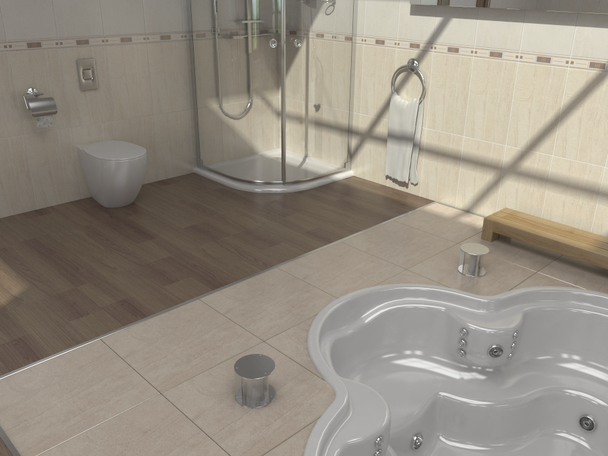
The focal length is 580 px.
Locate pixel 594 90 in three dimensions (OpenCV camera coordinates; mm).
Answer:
(1586, -750, 3154)

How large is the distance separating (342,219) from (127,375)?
6.20ft

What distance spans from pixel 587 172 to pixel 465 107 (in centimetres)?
87

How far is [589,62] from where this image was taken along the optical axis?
314 centimetres

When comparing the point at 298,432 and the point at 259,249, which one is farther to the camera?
the point at 259,249

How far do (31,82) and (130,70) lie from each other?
0.66m

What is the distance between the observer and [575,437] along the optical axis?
2.85m

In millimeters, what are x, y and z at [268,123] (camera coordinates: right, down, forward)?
(-249, -732, 4100)

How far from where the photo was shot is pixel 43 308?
9.02ft

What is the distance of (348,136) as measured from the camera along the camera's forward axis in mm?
4522

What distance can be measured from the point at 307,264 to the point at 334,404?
3.84 ft

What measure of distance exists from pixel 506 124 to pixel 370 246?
1.15 meters

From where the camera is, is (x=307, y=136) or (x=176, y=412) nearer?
(x=176, y=412)

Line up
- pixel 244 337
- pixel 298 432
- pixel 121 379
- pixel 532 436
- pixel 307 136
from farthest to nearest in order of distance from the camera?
pixel 307 136 → pixel 532 436 → pixel 244 337 → pixel 121 379 → pixel 298 432

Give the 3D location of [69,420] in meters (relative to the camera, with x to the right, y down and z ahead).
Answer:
(-0.82, 0.67, 2.06)

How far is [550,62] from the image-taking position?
10.8 feet

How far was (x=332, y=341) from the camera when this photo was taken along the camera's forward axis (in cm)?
264

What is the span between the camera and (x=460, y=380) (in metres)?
2.88

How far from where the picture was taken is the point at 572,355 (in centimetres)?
296

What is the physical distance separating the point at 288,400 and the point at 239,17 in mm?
2679

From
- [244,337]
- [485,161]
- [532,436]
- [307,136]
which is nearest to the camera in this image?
[244,337]

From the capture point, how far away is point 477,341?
2.74 metres

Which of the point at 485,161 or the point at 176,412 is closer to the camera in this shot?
the point at 176,412
